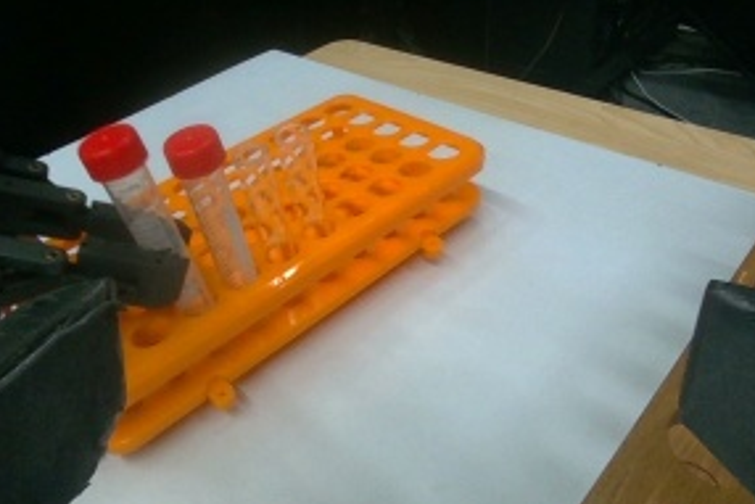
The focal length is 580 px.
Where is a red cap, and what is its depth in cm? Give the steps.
Location: (194, 149)
Endpoints: (170, 161), (219, 141)
Apparent span = sqrt((219 - 170)^2 + (161 - 141)^2) = 53 px
Actual span ≈ 1.9 cm
Depth = focal length * actual span / apparent span = 580 * 1.9 / 53 = 20.8 cm
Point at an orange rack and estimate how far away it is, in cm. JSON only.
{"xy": [399, 164], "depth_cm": 31.0}
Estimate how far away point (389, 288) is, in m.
0.31
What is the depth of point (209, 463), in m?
0.24
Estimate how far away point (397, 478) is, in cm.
22.7
